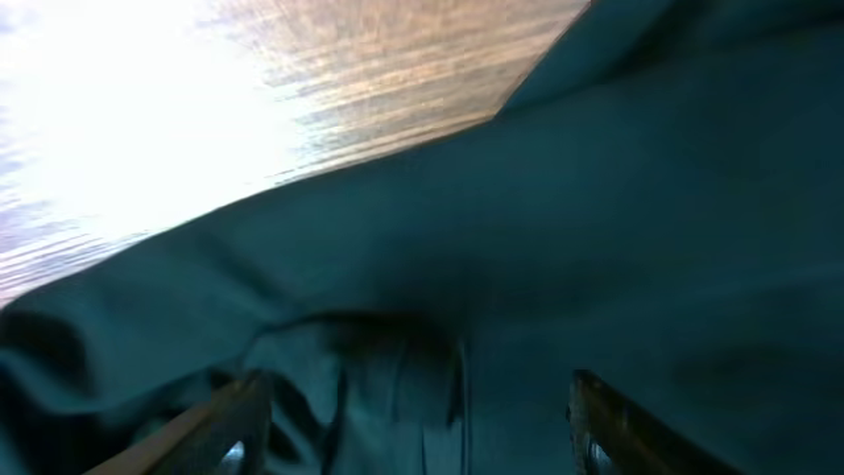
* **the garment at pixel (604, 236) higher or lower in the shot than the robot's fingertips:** higher
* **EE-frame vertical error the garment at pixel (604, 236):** 0.009 meters up
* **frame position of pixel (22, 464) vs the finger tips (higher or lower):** lower
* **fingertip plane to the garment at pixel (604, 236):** 0.059 meters
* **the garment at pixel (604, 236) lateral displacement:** 0.062 meters right
